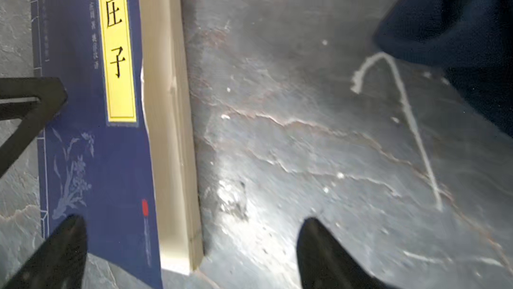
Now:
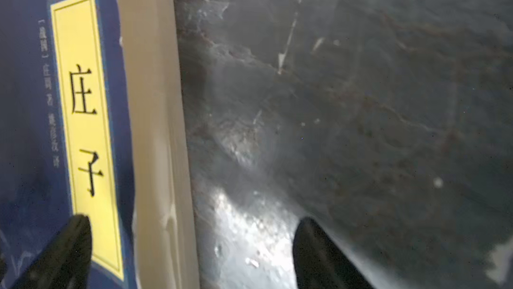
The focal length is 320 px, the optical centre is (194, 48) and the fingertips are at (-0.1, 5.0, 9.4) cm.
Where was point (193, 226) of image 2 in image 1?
[189, 98]
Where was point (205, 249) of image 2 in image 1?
[196, 114]
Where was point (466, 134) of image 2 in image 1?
[336, 12]
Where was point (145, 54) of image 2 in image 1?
out of view
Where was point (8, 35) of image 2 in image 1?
out of view
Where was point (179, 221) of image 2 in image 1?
[178, 88]
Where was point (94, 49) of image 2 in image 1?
out of view
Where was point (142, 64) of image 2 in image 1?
out of view
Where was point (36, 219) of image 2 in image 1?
[82, 111]
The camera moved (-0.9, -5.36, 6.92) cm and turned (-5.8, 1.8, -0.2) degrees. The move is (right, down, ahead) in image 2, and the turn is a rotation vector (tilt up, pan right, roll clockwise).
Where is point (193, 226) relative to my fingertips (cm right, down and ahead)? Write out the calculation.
Match in image 1: (189, 98)
Lens distortion: small
Corrected for the turn = (189, 98) rotated by (5.8, -1.8, 0.2) degrees = (179, 65)
Parallax in y = 65 - 226 = -161 px
Pixels from centre = 65 - 48 = 17 px
Depth = (focal length * move down - pixels from centre * move ahead) / parallax = (320 * (-5.36) - 17 * 6.92) / (-161) = (-1715.2 - 117.64) / (-161) = -1832.84 / (-161) = 11.4 cm
Right of the camera: about 0.0 cm
Down from the camera: about 6.0 cm
From the fingertips = (right, down, depth) - fingertips = (0.0, 6.0, 11.4) - (-0.1, 5.0, 9.4) = (0.1, 1.0, 2.0) cm
Between the fingers? maybe
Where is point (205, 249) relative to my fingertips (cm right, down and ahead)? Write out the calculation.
Match in image 1: (196, 114)
Lens distortion: small
Corrected for the turn = (196, 114) rotated by (5.8, -1.8, 0.2) degrees = (186, 81)
Parallax in y = 81 - 249 = -168 px
Pixels from centre = 81 - 48 = 33 px
Depth = (focal length * move down - pixels from centre * move ahead) / parallax = (320 * (-5.36) - 33 * 6.92) / (-168) = (-1715.2 - 228.36) / (-168) = -1943.56 / (-168) = 11.6 cm
Right of the camera: about 0.4 cm
Down from the camera: about 6.8 cm
From the fingertips = (right, down, depth) - fingertips = (0.4, 6.8, 11.6) - (-0.1, 5.0, 9.4) = (0.5, 1.8, 2.2) cm
Between the fingers? no
